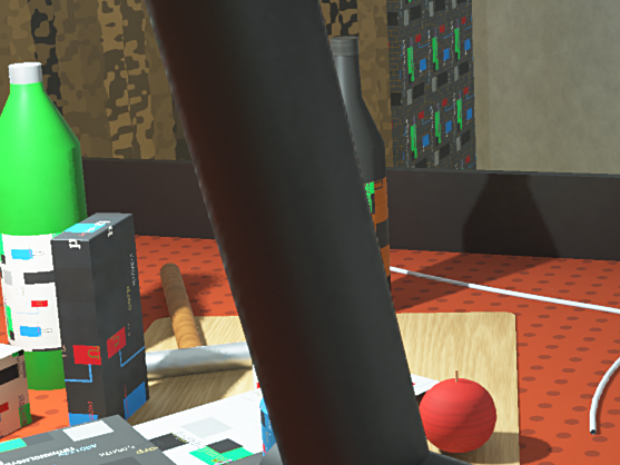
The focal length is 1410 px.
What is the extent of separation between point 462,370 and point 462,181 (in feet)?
1.450

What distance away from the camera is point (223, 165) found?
2.248 feet

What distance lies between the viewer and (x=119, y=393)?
4.162 feet

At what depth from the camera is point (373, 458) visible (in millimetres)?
751

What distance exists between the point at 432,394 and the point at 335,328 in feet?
1.494

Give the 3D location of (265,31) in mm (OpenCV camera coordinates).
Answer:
(-21, -93, 654)

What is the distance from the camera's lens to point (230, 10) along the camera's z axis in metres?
0.647

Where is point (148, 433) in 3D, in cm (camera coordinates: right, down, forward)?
(-13.5, 16.9, 119.1)

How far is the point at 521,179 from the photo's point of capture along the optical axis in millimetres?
1719

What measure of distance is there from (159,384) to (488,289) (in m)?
0.428

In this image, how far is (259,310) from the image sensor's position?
0.721 metres

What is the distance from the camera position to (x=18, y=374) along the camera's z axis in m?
1.278

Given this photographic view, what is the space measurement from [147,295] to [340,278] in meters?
0.987

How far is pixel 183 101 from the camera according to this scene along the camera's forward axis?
0.683m

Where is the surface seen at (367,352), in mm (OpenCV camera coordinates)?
(30, 62, 731)

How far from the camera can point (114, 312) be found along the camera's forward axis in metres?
1.254
